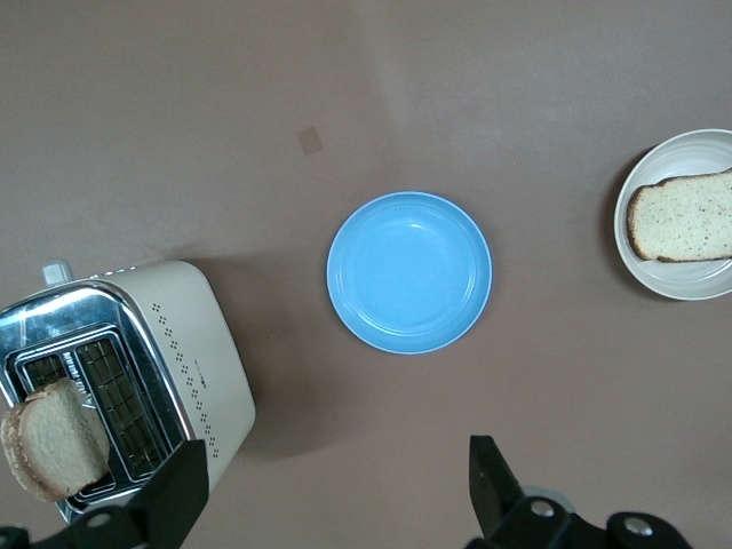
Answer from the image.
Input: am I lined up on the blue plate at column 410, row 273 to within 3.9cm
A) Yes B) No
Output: B) No
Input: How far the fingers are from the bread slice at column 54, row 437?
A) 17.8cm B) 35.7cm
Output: B) 35.7cm
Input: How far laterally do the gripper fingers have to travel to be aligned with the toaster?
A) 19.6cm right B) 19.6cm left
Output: B) 19.6cm left
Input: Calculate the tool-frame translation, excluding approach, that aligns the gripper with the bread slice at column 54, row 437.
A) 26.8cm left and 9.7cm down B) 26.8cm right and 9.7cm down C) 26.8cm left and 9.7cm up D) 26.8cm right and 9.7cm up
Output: A) 26.8cm left and 9.7cm down
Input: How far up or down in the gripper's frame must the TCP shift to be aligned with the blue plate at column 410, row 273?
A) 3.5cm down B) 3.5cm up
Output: B) 3.5cm up
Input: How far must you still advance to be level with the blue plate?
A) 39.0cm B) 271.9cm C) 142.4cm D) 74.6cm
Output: A) 39.0cm
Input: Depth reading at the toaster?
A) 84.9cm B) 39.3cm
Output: B) 39.3cm
